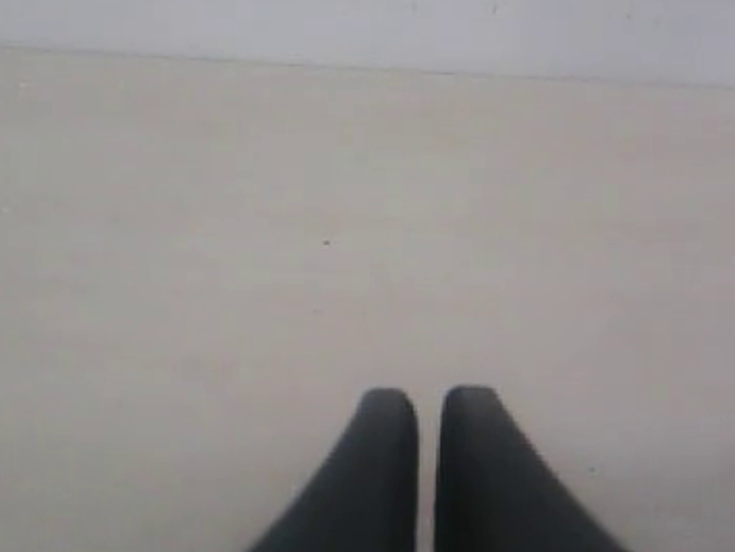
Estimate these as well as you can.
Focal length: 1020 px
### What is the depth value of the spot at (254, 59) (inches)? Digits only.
28.1

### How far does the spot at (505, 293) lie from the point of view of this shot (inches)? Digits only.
19.3

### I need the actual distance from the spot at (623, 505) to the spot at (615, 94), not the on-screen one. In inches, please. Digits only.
15.7

